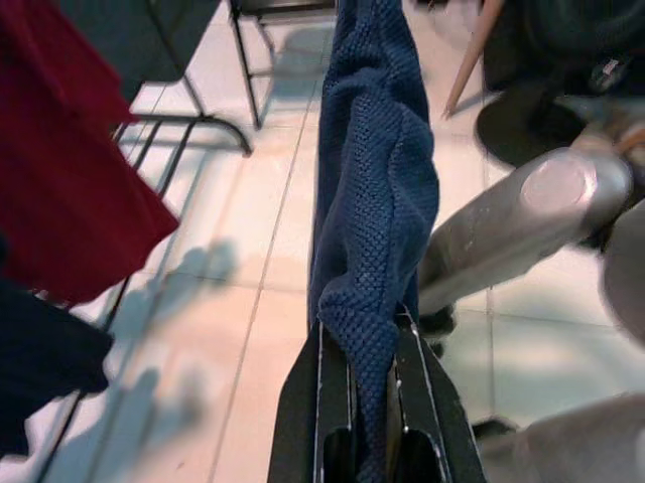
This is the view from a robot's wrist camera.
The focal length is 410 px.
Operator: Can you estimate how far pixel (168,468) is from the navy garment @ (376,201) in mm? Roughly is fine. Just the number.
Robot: 908
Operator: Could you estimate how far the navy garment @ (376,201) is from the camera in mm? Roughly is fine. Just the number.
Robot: 93
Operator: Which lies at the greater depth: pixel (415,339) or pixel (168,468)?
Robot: pixel (168,468)
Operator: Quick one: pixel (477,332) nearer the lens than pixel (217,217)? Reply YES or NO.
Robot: YES
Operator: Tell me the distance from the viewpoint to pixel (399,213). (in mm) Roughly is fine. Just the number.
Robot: 91
